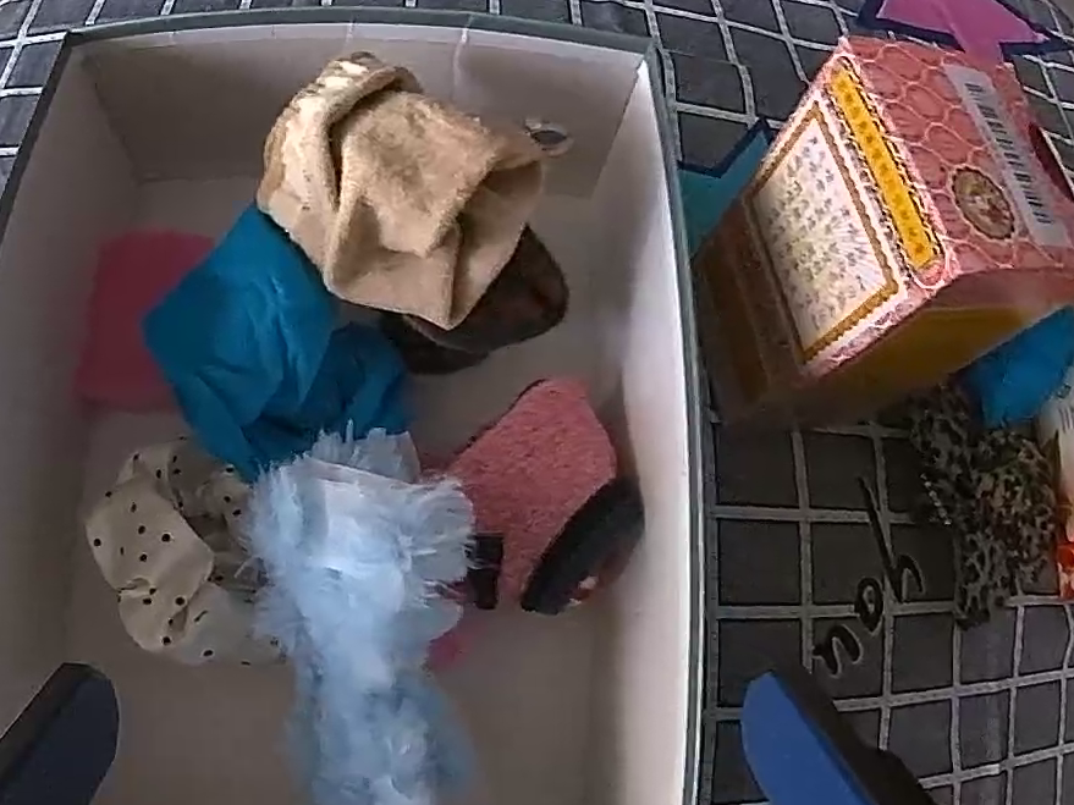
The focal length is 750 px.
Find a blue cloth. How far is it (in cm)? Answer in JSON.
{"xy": [253, 348], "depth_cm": 21.7}
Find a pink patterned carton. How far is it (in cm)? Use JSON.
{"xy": [898, 232], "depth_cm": 16.1}
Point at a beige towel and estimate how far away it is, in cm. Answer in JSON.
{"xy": [409, 199], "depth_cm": 18.9}
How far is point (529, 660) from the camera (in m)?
0.261
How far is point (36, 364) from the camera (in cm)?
22.3
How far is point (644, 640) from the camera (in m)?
0.211
